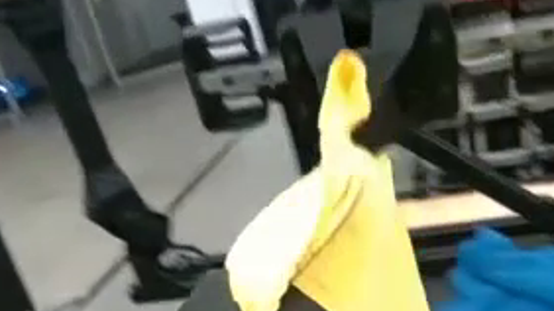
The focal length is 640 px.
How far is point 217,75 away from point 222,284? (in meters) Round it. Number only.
0.25
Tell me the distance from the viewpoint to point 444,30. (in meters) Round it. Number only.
0.29
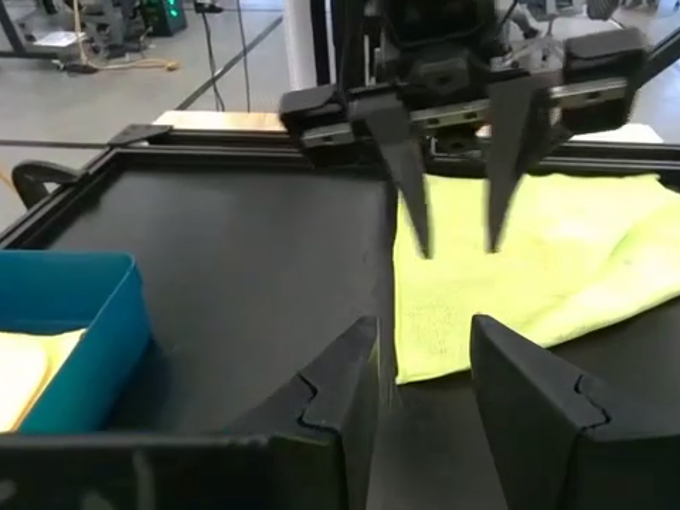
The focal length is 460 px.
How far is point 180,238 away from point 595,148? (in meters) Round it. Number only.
0.50
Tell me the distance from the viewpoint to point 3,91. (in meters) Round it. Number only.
3.53
